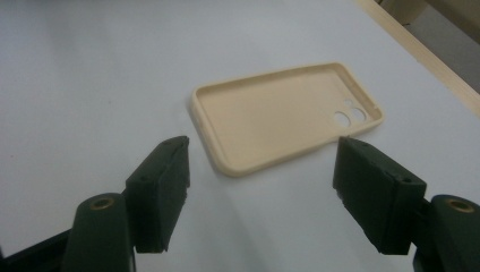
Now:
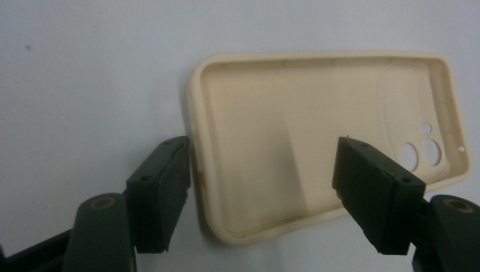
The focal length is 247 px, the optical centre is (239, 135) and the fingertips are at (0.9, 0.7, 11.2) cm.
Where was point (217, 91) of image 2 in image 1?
[208, 106]
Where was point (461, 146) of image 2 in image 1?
[374, 106]
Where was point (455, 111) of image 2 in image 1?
[360, 86]
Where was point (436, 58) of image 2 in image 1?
[334, 62]
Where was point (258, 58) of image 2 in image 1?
[225, 82]
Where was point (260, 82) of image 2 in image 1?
[231, 96]
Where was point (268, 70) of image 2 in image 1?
[233, 89]
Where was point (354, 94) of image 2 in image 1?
[291, 92]
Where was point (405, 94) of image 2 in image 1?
[325, 86]
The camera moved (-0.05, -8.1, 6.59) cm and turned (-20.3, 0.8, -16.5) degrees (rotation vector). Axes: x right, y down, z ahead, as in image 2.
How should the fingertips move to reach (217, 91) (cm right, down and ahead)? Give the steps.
In image 1: (208, 106)
Lens distortion: small
Corrected for the turn = (208, 106) rotated by (20.3, -0.8, 16.5) degrees = (225, 1)
Shift in y = 1 - 91 = -90 px
Pixels from centre = 1 - 135 = -134 px
Depth = (focal length * move down - pixels from centre * move ahead) / shift = (247 * (-8.1) - (-134) * 6.59) / (-90) = (-2000.7 - (-883.06)) / (-90) = -1117.64 / (-90) = 12.4 cm
Right of the camera = (x - centre x) * depth / focal length = (217 - 239) * 12.4 / 247 = -1.1 cm
Down from the camera = (y - centre y) * depth / focal length = (91 - 135) * 12.4 / 247 = -2.2 cm
Offset = (right, down, depth) - fingertips = (-1.1, -2.2, 12.4) - (0.9, 0.7, 11.2) = (-2.0, -2.9, 1.2) cm
Is that point where the fingertips would close? no
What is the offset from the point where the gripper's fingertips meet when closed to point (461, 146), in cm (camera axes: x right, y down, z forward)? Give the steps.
In image 1: (374, 106)
Lens distortion: small
Corrected for the turn = (374, 106) rotated by (20.3, -0.8, 16.5) degrees = (396, 56)
Shift in y = 56 - 146 = -90 px
Pixels from centre = 56 - 135 = -79 px
Depth = (focal length * move down - pixels from centre * move ahead) / shift = (247 * (-8.1) - (-79) * 6.59) / (-90) = (-2000.7 - (-520.61)) / (-90) = -1480.09 / (-90) = 16.4 cm
Right of the camera ≈ 14.9 cm
Down from the camera ≈ 0.7 cm
Offset = (right, down, depth) - fingertips = (14.9, 0.7, 16.4) - (0.9, 0.7, 11.2) = (14.0, 0.0, 5.2) cm
Is that point where the fingertips would close? no
